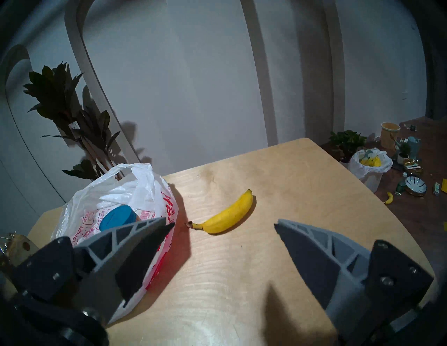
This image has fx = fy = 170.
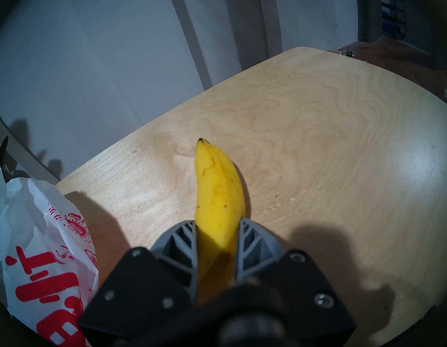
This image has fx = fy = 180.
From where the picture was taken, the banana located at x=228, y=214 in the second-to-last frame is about 32.9 centimetres away.
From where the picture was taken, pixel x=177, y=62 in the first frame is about 131.5 centimetres away.
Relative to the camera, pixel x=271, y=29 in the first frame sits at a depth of 123.3 centimetres.
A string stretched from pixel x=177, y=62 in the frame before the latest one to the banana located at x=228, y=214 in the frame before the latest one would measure 144.8 centimetres.
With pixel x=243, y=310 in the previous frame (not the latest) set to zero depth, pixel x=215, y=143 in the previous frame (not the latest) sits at 137.0 centimetres.
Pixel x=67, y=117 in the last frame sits 100.4 centimetres from the camera.
